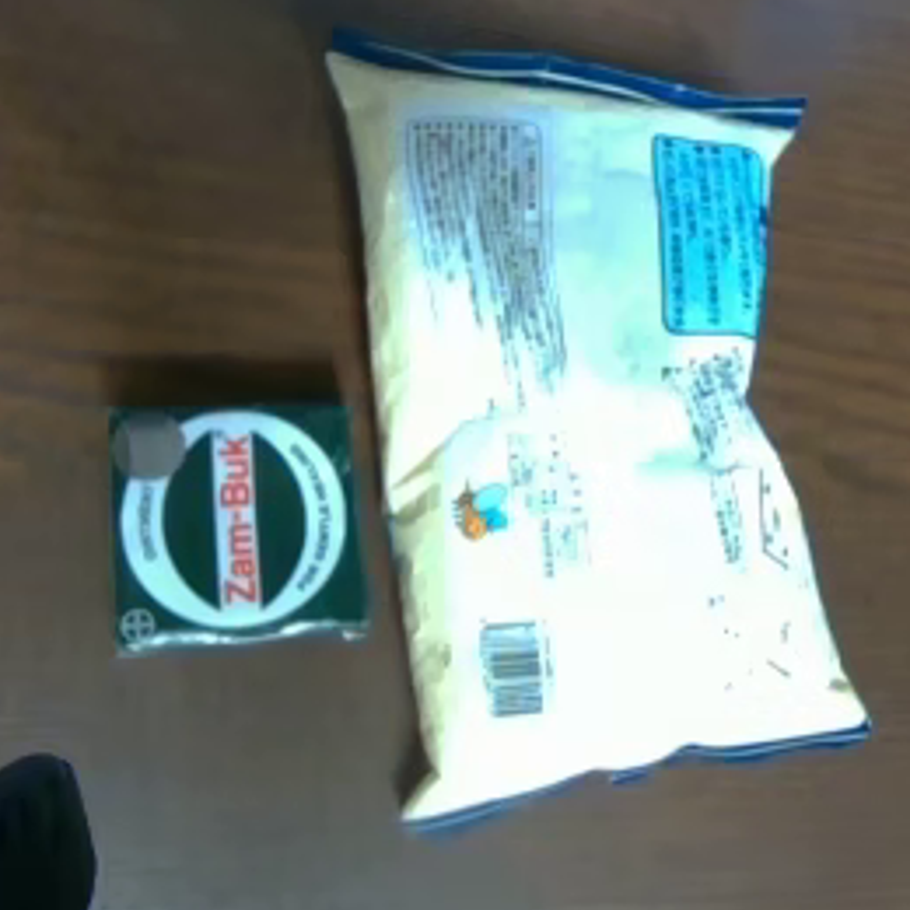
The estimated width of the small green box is 5.9 centimetres.
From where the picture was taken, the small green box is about 29.5 centimetres away.
